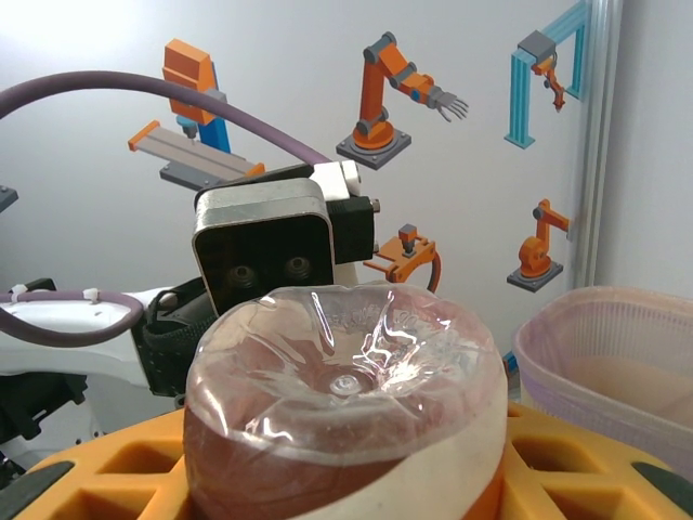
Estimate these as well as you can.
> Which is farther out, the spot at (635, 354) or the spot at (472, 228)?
spot at (472, 228)
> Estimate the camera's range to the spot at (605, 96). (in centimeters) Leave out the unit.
71.4
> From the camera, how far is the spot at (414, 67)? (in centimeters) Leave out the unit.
65.9
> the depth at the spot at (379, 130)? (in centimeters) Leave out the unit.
67.6
